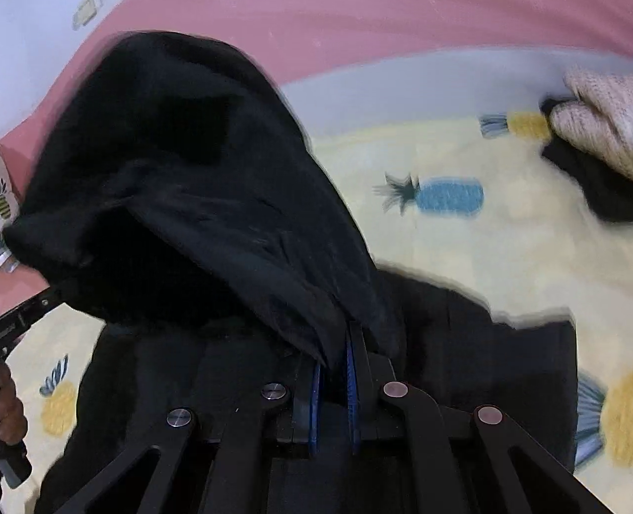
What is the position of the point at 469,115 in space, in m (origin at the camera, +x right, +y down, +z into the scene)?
(0.313, -0.292, 0.524)

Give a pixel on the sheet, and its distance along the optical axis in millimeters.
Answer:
(506, 239), 314 millimeters

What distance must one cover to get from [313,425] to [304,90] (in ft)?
2.154

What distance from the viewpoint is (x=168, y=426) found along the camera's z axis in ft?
0.193

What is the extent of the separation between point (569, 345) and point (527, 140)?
0.467 m

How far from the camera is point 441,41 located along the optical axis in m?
0.441

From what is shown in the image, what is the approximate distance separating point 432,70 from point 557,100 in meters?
0.258

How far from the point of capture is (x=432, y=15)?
1.341 ft

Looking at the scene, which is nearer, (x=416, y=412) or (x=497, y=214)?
(x=416, y=412)

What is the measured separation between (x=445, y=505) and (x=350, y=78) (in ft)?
2.151

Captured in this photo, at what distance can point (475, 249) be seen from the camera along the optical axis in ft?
1.059

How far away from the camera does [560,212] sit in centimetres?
31.1

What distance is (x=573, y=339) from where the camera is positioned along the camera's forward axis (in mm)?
143

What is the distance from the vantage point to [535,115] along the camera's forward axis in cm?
46.0

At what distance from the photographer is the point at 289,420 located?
70 mm

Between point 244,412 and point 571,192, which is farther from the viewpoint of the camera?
point 571,192

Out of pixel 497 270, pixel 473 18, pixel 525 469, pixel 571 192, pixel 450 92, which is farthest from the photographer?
pixel 450 92

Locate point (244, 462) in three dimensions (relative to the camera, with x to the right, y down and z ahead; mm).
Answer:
(-15, 42, 51)
